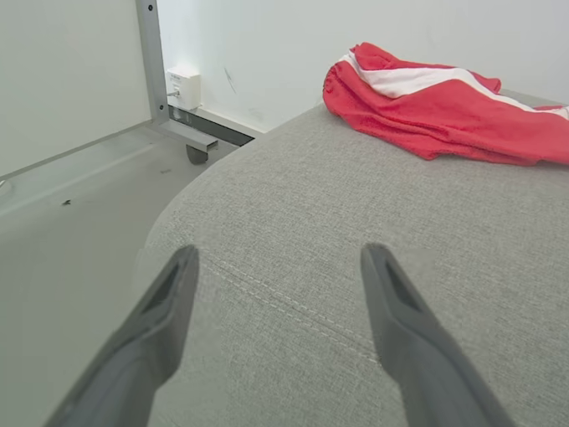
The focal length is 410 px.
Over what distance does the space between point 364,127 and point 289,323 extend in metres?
0.22

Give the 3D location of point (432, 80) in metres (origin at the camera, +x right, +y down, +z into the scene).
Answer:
(0.140, -0.125, 0.393)

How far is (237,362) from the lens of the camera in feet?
0.90

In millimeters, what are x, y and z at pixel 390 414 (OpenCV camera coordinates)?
(61, 115, 222)

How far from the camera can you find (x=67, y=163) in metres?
0.97

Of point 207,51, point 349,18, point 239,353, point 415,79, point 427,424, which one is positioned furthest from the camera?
point 207,51

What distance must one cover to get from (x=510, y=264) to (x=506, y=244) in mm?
16

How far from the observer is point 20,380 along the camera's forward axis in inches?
19.08

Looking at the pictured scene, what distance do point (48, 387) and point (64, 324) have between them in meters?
0.11

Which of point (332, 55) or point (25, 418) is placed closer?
point (25, 418)

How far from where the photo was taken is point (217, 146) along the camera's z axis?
3.245ft

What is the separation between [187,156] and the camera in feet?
3.40

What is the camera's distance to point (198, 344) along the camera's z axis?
0.952 feet

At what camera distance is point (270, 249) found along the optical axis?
0.28m

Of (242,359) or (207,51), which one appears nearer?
(242,359)

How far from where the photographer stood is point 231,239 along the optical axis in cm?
29.2

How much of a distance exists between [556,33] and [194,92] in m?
0.78

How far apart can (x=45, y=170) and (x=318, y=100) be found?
0.65m

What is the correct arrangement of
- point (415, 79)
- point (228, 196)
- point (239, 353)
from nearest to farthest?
1. point (239, 353)
2. point (228, 196)
3. point (415, 79)

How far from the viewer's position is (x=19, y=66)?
713 mm

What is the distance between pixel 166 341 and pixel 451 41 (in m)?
0.78

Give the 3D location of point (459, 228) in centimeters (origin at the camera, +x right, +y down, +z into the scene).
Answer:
(12.1, 1.0, 28.0)

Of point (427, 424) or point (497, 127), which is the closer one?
point (427, 424)
